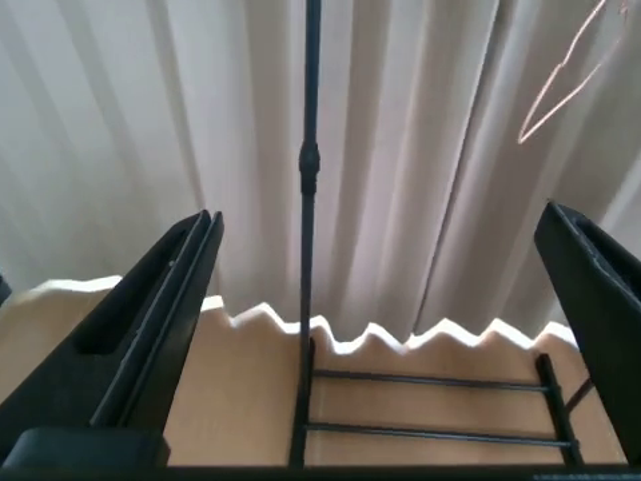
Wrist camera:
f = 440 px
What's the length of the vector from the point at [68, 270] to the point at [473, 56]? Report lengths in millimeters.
1350 millimeters
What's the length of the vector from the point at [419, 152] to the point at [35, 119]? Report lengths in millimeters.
907 millimeters
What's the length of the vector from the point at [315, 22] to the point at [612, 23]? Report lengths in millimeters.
593 millimeters
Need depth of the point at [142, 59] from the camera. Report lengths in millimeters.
917 millimeters
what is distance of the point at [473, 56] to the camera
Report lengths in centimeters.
81.0 centimeters
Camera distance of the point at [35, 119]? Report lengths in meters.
1.067 meters
